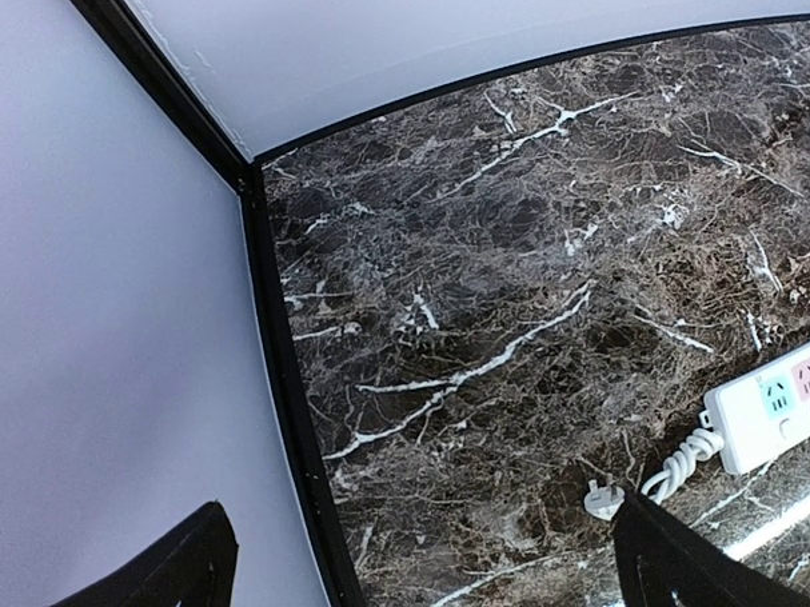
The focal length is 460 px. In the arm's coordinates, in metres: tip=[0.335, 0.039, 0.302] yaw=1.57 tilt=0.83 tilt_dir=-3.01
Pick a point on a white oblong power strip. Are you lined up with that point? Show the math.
White oblong power strip: at (771, 407)
Going straight down, the gripper lands at: (474, 487)
Gap right in the picture ~ 0.265 m
Gap up in the picture ~ 0.035 m
Picture right, in the arm's axes = (cos(yaw), sin(yaw)) = (cos(1.57), sin(1.57)) = (0.001, 1.000)
Picture up, in the arm's axes = (-sin(yaw), cos(yaw)) = (-1.000, 0.001)
Move = gap right * picture right + gap up * picture up = 0.265 * (0.001, 1.000) + 0.035 * (-1.000, 0.001) = (-0.035, 0.265) m
New position = tip + move = (0.335, 0.039) + (-0.035, 0.265) = (0.300, 0.304) m
Distance to move = sqrt((-0.035)**2 + 0.265**2) = 0.267 m
Lined up (within 0.02 m)? 0.267 >= 0.02, so no
